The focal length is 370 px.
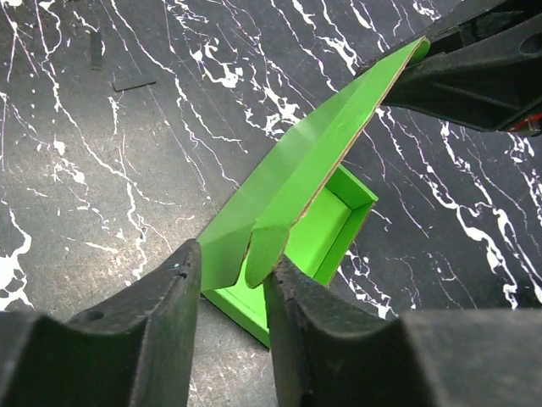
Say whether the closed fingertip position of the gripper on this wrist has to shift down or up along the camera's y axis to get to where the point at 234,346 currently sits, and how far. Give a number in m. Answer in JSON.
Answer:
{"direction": "down", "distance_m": 0.066}

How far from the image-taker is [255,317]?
0.209 meters

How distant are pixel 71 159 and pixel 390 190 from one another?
0.801 feet

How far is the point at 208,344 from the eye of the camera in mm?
209

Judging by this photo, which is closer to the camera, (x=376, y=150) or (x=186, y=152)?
(x=186, y=152)

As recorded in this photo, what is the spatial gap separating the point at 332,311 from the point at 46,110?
0.213m

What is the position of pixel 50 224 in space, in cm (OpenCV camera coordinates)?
(-12.2, 1.1, 19.1)

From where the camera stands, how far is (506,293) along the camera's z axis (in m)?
0.337

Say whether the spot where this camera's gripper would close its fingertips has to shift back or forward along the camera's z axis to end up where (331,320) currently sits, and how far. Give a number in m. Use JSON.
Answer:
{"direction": "back", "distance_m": 0.074}

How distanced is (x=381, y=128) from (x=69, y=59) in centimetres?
25.5

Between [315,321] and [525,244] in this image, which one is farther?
[525,244]

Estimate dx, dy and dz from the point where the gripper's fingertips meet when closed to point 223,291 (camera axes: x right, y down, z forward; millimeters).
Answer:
(-10, 31, 58)

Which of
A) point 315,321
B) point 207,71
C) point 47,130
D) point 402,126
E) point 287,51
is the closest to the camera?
point 315,321

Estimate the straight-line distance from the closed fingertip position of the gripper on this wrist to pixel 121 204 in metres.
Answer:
0.099

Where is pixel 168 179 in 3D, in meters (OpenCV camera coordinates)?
(-0.066, -0.016, 0.231)

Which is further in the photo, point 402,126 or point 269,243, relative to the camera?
point 402,126

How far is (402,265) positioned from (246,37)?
22.2 cm

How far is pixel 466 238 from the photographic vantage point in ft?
1.108

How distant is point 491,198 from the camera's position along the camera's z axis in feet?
1.226

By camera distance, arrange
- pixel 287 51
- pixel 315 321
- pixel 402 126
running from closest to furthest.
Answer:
1. pixel 315 321
2. pixel 287 51
3. pixel 402 126

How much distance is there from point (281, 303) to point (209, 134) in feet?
0.573

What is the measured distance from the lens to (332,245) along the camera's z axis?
26.9cm

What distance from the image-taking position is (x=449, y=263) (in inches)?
12.54

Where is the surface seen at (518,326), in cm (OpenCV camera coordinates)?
(2.2, 1.1, 3.5)

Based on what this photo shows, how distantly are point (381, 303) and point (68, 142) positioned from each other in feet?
0.783

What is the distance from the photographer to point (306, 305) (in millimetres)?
86

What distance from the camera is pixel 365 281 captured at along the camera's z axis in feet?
0.897
